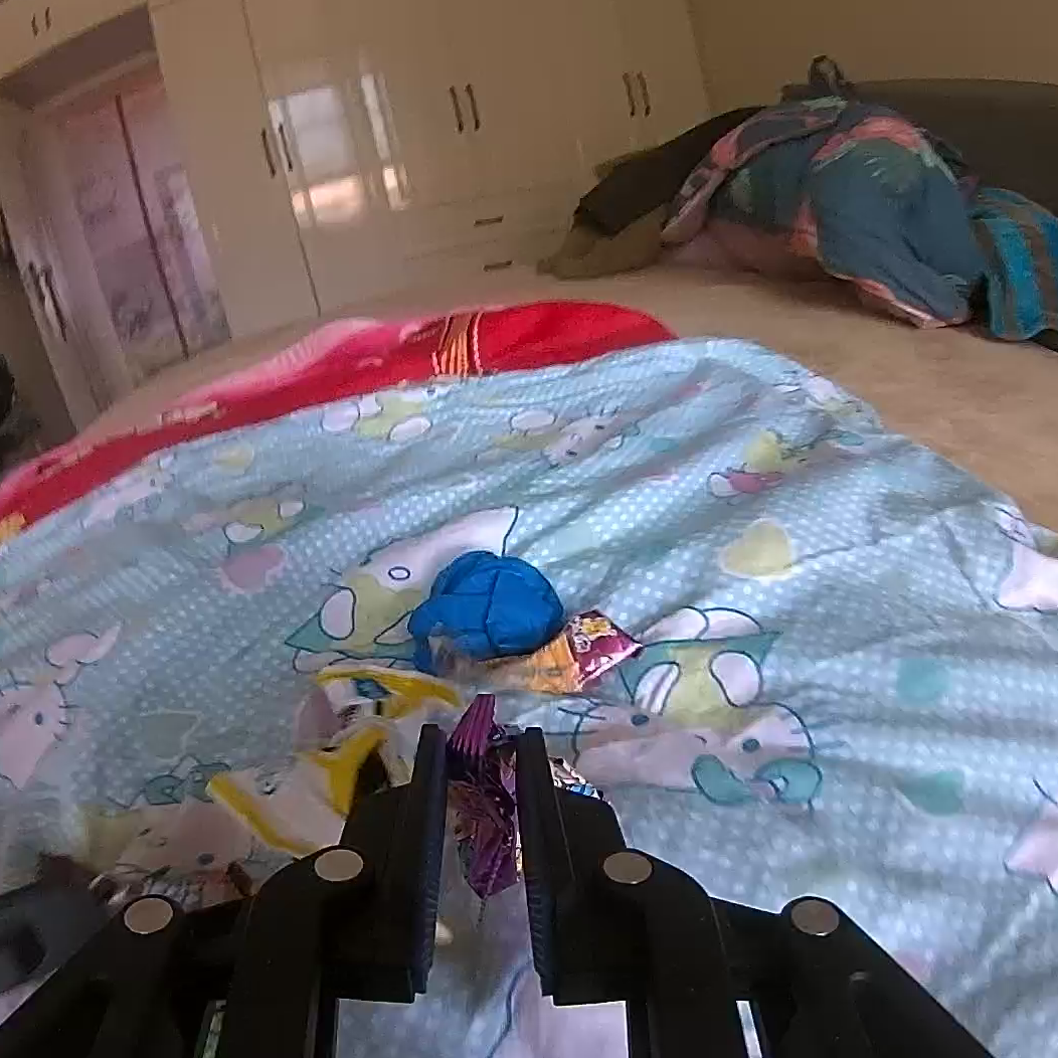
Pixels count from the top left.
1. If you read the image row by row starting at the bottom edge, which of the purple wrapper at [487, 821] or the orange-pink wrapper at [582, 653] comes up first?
The purple wrapper.
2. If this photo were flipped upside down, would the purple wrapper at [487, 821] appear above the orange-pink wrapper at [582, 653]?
Yes.
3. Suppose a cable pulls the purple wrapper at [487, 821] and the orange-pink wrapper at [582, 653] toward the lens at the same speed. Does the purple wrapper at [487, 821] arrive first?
Yes.
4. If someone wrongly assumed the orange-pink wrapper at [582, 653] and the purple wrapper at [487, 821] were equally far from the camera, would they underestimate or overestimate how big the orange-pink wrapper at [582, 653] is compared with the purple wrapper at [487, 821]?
Underestimate.
